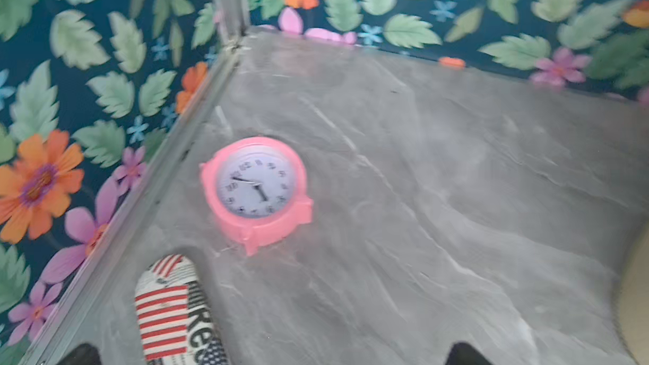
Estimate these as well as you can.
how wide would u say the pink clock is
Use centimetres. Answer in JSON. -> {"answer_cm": 10.3}
